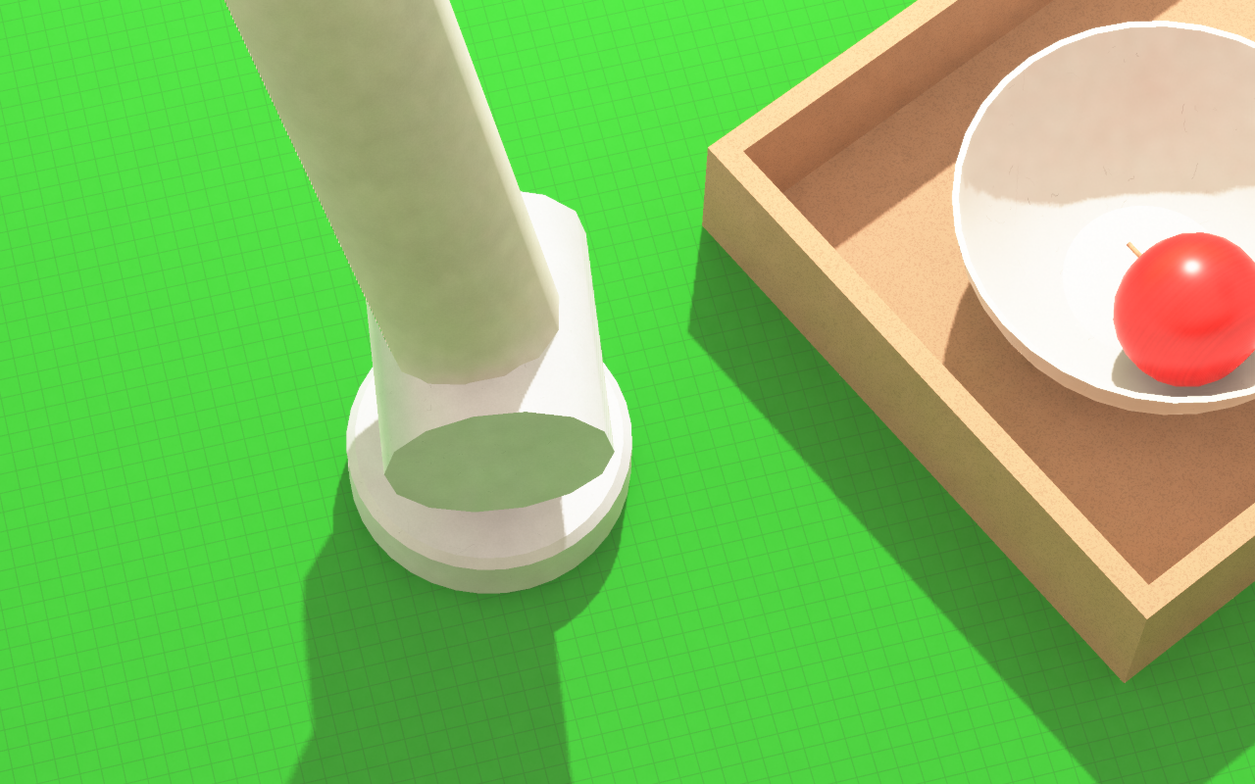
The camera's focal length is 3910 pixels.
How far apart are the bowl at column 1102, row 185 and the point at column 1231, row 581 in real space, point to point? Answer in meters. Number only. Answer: 0.22
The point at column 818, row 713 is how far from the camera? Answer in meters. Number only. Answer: 1.76
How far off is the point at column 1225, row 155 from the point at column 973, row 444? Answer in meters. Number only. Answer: 0.22
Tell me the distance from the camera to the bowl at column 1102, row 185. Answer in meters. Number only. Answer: 1.87
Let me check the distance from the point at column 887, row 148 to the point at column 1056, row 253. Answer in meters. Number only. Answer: 0.10
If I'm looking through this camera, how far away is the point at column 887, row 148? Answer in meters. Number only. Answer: 1.88
